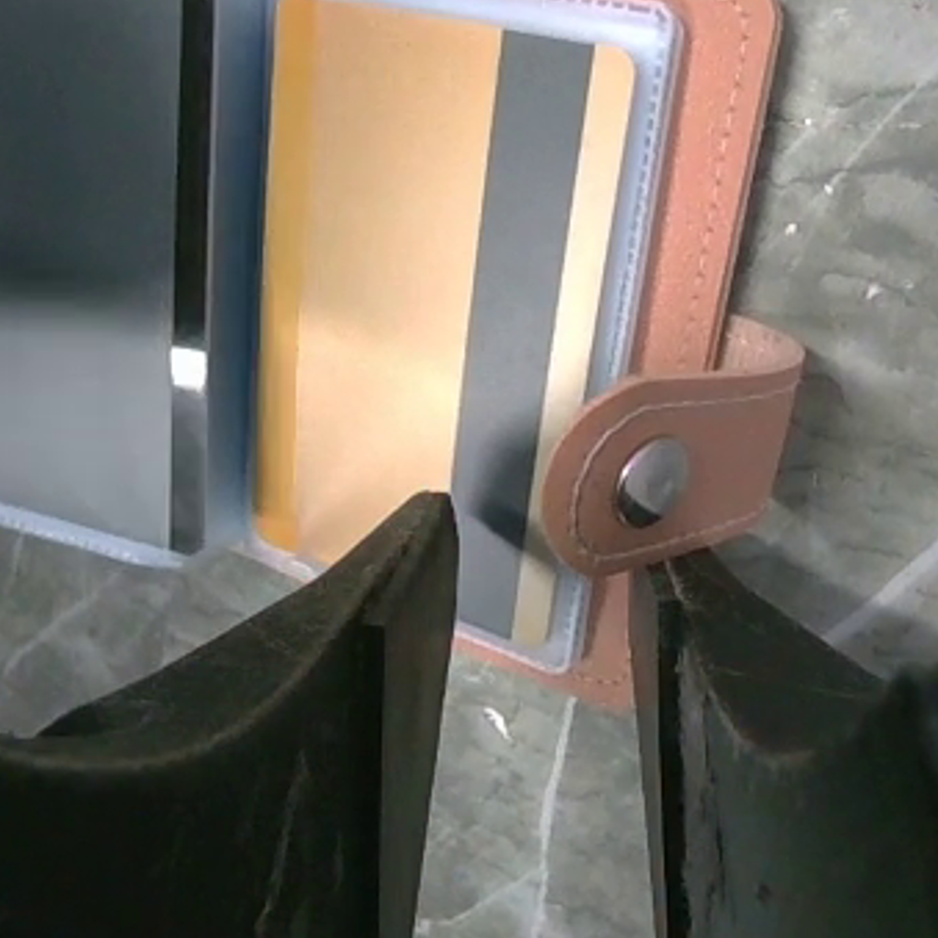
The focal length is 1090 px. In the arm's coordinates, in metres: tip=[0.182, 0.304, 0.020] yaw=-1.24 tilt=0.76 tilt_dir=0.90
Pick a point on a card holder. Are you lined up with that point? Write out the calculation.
Card holder: at (361, 6)
Where the gripper would land if lowered straight down: (563, 508)
Error right in the picture ≈ -0.030 m
Error up in the picture ≈ 0.066 m
Picture right, in the arm's axes = (cos(yaw), sin(yaw)) = (cos(-1.24), sin(-1.24)) = (0.325, -0.946)
Picture up, in the arm's axes = (-sin(yaw), cos(yaw)) = (0.946, 0.325)
Move = error right · picture right + error up · picture up = -0.030 · (0.325, -0.946) + 0.066 · (0.946, 0.325) = (0.053, 0.050) m
Target = tip + move = (0.182, 0.304) + (0.053, 0.050) = (0.235, 0.354) m
Length of the move = √(0.053² + 0.050²) = 0.073 m
Lined up (within 0.02 m)? 0.073 ≥ 0.02, so no
